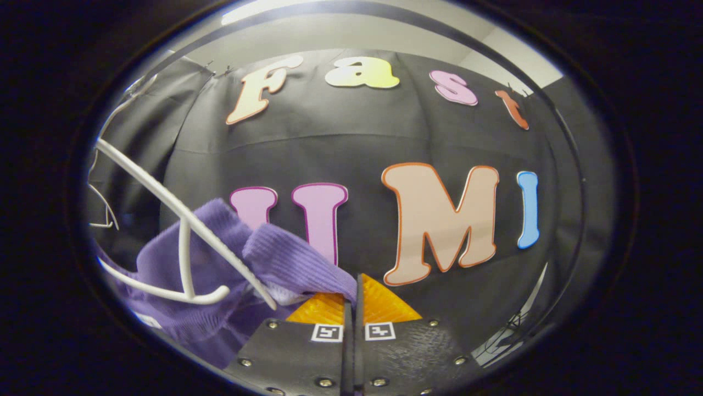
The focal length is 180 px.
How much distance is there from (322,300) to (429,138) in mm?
441

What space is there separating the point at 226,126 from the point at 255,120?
0.119 metres

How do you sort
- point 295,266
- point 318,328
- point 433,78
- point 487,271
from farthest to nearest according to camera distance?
point 433,78 → point 487,271 → point 295,266 → point 318,328

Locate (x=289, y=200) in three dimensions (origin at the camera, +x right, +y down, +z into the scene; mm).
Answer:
(-132, -4, 354)

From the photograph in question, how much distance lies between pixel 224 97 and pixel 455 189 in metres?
0.855

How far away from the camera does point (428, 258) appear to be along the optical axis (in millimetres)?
339

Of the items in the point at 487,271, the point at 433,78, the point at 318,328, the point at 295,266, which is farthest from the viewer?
the point at 433,78

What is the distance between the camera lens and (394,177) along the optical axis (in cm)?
34.6

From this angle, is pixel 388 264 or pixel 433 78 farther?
pixel 433 78

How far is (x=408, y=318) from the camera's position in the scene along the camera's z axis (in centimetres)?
7.4

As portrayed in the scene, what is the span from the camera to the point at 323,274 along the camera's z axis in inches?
4.21

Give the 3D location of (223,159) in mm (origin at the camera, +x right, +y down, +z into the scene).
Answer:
(-345, -129, 367)

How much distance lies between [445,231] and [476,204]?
4.80 inches

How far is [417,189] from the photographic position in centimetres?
34.8

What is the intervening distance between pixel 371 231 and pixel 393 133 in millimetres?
262

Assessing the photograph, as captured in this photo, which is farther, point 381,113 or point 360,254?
point 381,113

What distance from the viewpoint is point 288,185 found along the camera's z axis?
14.17 inches

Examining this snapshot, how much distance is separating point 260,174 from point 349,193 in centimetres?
21.5

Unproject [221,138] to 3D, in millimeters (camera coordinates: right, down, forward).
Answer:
(-391, -217, 385)

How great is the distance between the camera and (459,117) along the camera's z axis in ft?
1.353

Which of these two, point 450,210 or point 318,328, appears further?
point 450,210

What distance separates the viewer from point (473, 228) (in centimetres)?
35.0

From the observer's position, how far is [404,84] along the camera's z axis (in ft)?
1.402
